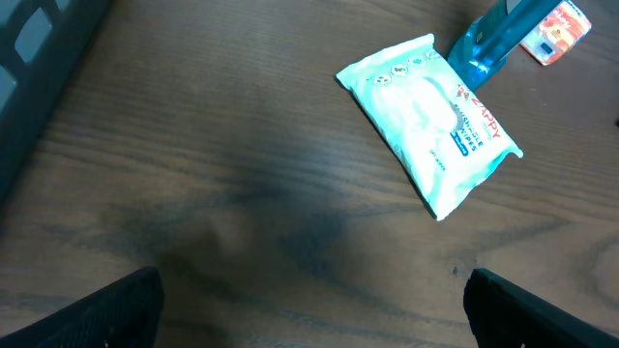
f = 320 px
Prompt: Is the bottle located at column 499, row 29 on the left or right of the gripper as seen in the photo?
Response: right

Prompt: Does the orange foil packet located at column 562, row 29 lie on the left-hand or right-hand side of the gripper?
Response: right

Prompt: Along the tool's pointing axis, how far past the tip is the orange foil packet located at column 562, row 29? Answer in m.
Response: about 0.258 meters

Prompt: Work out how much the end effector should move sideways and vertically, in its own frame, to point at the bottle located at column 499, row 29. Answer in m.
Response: right 0.136 meters, up 0.068 meters

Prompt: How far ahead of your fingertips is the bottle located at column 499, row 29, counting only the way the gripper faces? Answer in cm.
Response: about 17.8 centimeters

